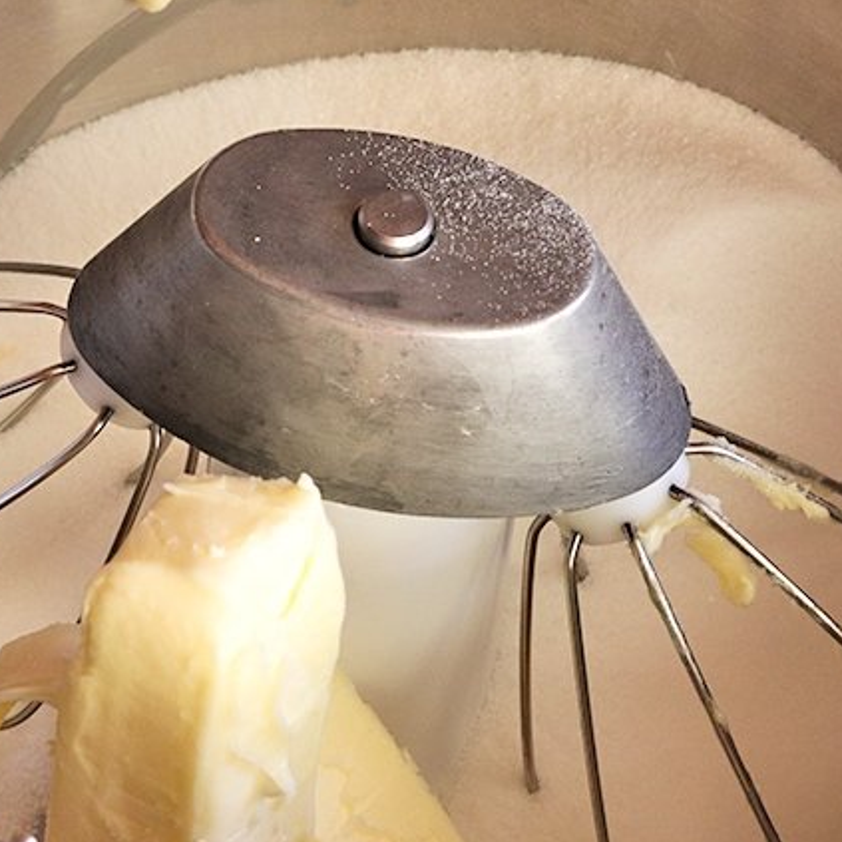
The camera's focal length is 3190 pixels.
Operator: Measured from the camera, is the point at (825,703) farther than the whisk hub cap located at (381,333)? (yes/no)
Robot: Yes.
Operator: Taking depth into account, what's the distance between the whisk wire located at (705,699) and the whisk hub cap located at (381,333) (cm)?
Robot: 8.5 centimeters.
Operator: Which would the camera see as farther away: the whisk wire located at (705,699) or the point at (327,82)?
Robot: The point at (327,82).
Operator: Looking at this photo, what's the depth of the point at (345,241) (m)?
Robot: 0.482 meters.
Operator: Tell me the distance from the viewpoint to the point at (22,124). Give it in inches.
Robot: 24.8 inches.
